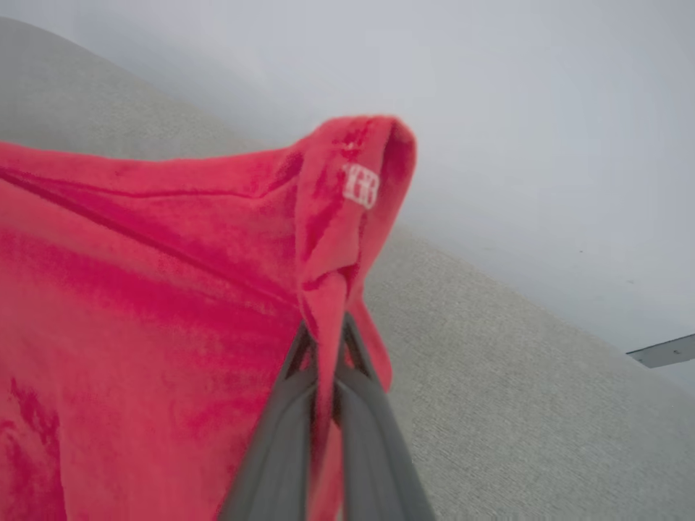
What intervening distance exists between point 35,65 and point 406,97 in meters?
0.43

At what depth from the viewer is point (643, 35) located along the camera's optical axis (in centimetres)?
25.6

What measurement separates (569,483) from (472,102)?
0.33 metres

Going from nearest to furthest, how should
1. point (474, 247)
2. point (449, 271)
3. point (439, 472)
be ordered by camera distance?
point (439, 472) → point (449, 271) → point (474, 247)

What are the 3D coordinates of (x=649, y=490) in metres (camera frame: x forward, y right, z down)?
(0.286, 0.235, 0.179)

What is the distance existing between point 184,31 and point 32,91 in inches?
7.42

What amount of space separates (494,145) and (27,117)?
0.49 m

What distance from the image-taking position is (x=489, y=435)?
27.8cm

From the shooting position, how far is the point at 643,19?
0.815ft

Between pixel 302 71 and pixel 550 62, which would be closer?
pixel 550 62

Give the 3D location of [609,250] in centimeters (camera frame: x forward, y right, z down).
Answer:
(42.4, 29.4, -1.1)

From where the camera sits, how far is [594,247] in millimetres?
430

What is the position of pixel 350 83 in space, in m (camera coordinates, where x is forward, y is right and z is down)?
(0.395, 0.004, -0.193)

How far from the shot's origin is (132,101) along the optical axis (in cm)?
37.6

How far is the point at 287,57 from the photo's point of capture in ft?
1.32

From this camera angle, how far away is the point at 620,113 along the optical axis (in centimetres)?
30.7

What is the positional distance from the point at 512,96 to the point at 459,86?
48mm

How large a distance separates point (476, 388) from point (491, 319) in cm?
6.5

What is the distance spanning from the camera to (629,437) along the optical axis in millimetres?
303

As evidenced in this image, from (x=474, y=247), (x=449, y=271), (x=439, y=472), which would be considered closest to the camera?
(x=439, y=472)

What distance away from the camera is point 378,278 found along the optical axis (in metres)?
0.32

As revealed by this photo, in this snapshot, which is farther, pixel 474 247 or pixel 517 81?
pixel 474 247
